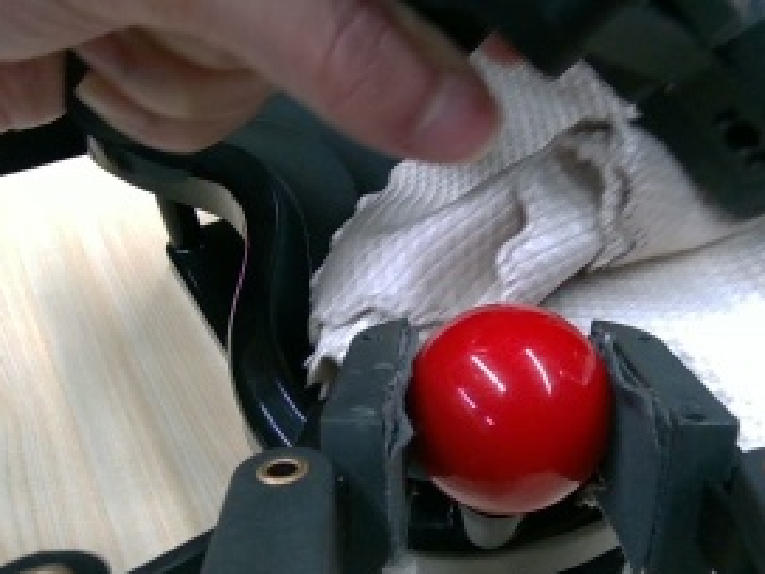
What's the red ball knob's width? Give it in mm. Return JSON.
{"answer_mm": 26}
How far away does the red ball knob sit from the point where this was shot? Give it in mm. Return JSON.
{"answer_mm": 74}
